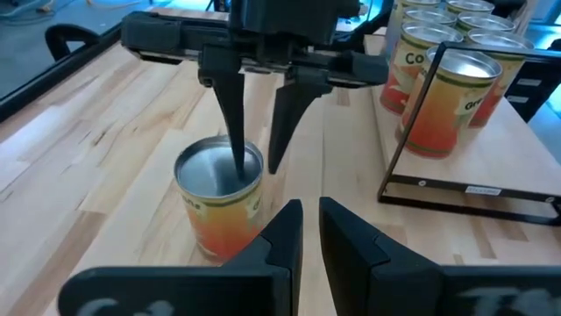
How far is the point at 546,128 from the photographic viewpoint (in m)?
1.825

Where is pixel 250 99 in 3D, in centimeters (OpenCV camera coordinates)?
(-5.4, -9.9, 46.3)

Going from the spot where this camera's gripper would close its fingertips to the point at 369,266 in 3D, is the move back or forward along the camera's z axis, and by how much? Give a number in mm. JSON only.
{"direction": "back", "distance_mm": 50}

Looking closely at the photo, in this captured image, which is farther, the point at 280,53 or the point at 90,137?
the point at 90,137

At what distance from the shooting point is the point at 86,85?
471 mm

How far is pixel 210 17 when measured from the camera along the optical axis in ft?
2.259

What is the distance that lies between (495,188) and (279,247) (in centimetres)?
31.3

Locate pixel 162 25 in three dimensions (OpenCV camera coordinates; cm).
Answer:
(-7.1, -7.9, 16.6)

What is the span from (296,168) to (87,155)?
10.36 inches

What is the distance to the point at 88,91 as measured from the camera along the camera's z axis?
45.8cm

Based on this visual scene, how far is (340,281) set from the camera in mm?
79

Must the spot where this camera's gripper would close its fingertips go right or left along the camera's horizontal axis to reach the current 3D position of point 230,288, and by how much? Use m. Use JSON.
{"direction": "left", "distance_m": 0.017}

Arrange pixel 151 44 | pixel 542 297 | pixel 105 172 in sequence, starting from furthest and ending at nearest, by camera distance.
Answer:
pixel 105 172 → pixel 151 44 → pixel 542 297

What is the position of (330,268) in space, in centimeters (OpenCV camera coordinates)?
(1.5, 3.4, 8.9)

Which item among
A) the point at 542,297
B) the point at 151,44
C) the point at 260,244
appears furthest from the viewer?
the point at 151,44

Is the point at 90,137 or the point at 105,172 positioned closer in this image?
the point at 105,172

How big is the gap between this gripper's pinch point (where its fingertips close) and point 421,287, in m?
0.069

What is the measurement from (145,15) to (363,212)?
265mm

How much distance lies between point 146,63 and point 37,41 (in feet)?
9.195

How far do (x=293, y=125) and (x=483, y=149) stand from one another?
0.842 feet

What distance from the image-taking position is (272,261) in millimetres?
60

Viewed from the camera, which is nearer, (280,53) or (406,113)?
(280,53)

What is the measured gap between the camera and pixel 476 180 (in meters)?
0.294

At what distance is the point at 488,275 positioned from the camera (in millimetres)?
35

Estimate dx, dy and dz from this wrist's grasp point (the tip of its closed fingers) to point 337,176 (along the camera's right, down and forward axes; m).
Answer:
(0.056, 0.001, 0.240)

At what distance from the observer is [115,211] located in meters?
0.297
